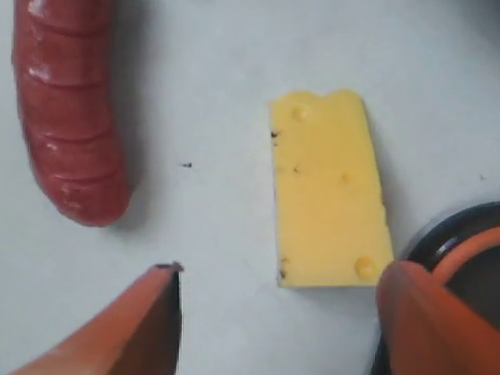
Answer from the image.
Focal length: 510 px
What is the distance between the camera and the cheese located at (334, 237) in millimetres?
Maybe 151 mm.
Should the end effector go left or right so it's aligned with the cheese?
Right, as far as I can tell.
